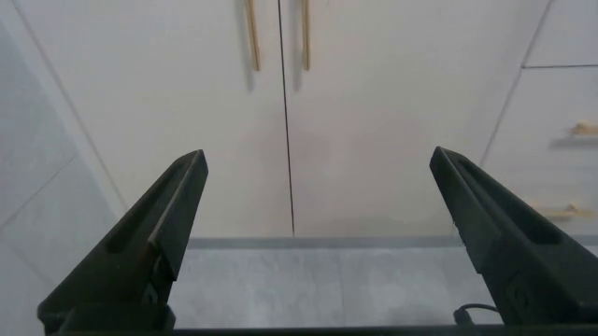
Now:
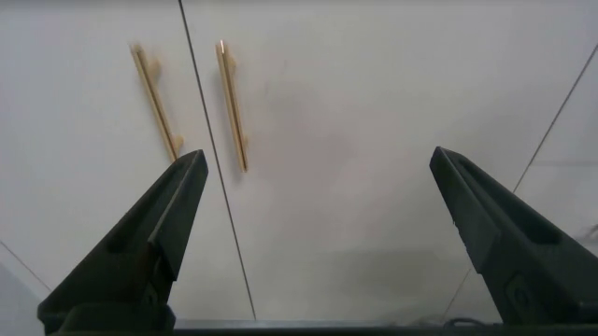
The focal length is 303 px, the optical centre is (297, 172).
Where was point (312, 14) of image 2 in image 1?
out of view
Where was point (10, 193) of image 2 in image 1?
[126, 108]
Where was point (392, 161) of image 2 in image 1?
[411, 76]
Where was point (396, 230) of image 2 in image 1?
[413, 140]
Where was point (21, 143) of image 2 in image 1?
[147, 62]
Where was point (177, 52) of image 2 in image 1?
out of view
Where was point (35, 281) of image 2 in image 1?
[122, 197]
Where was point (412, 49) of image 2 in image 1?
out of view
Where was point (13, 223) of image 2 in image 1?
[121, 137]
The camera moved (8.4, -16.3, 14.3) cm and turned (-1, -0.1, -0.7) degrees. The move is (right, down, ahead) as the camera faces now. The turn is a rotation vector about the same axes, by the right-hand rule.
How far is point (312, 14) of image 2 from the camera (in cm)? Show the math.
In image 1: out of view, so can't triangulate
Depth by eye ~ 27.1 cm
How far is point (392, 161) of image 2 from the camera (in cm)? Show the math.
In image 1: (411, 76)
Lens distortion: small
Without the rotation = (411, 76) rotated by (1, 0.1, 0.7) degrees = (413, 71)
Shift in y = 71 - 161 = -90 px
Pixels from centre = 71 - 172 = -101 px
Depth = (focal length * move down - pixels from centre * move ahead) / shift = (303 * (-16.3) - (-101) * 14.3) / (-90) = (-4938.9 - (-1444.3)) / (-90) = -3494.6 / (-90) = 38.8 cm
